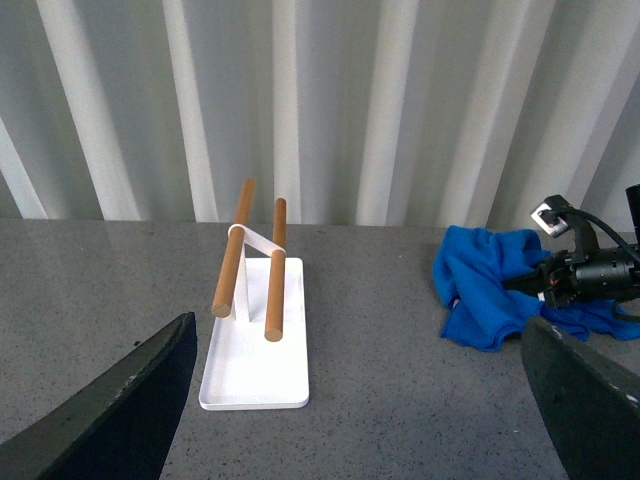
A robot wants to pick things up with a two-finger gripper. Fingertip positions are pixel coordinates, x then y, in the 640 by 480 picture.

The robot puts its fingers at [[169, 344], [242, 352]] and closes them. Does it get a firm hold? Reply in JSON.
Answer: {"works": false, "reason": "misses"}

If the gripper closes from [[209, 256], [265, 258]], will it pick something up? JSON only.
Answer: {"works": true}

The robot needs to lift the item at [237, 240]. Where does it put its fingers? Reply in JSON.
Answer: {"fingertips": [[223, 243], [293, 226]]}

